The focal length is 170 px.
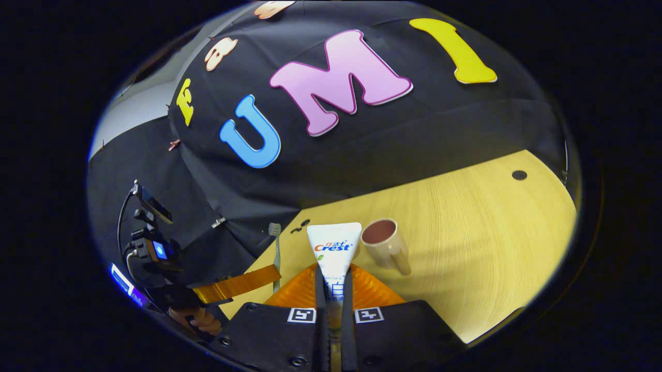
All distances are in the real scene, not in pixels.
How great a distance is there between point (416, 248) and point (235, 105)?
81.1 centimetres

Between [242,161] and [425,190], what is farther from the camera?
[242,161]

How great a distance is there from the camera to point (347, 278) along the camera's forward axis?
10.6 centimetres

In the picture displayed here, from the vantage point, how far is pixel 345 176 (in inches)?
24.95

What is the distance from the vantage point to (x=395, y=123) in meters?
0.426

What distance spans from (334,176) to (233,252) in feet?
3.044

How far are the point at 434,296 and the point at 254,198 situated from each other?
3.150 feet

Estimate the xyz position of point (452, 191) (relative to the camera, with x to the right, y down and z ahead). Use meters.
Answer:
(0.332, 0.003, 0.375)

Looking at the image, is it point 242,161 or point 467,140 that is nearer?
point 467,140

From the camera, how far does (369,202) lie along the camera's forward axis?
0.590m

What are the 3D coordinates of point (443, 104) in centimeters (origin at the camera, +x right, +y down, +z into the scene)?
(30.6, -26.9, 32.6)

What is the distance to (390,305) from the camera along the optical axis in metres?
0.064

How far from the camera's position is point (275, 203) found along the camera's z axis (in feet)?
2.910

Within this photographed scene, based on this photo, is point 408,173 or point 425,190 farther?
point 408,173

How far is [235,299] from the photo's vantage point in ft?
1.345

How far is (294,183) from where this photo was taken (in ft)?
2.429

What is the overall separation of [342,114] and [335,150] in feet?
0.482

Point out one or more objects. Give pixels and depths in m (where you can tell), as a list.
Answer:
- white toothpaste tube (333, 243): 0.136 m
- yellow wooden desktop (481, 233)
- cup (382, 245): 0.259 m
